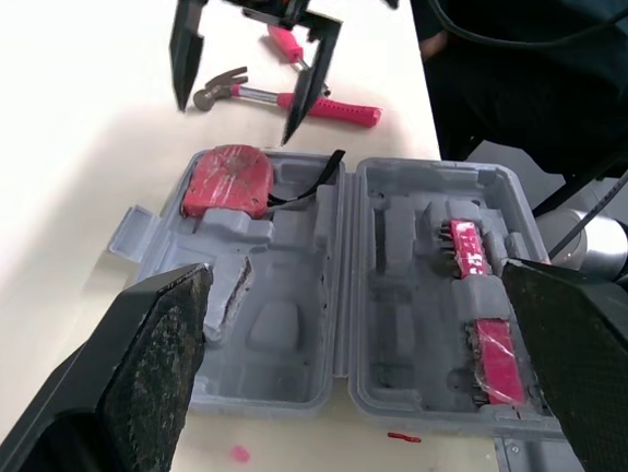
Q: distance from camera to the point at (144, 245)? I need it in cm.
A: 26.6 centimetres.
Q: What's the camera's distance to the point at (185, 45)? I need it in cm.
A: 27.8 centimetres.
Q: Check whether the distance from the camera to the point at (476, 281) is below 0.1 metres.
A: No.
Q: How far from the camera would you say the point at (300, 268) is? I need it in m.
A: 0.267 metres.
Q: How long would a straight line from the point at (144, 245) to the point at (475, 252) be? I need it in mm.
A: 202 millimetres.
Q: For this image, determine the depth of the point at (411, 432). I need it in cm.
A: 20.2 centimetres.
